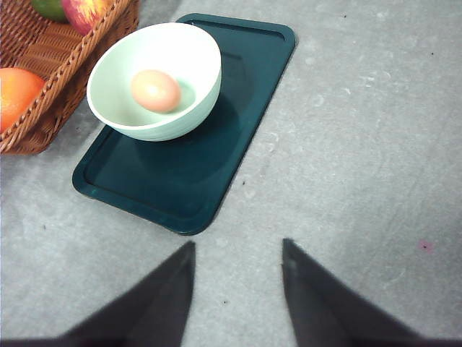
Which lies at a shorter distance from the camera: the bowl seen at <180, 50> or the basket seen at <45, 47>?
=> The bowl.
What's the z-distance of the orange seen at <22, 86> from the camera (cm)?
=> 34.1cm.
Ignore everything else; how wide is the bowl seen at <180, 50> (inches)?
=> 4.9in.
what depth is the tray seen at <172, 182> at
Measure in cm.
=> 32.1cm.
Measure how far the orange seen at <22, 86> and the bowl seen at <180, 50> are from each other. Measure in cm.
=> 17.0cm.
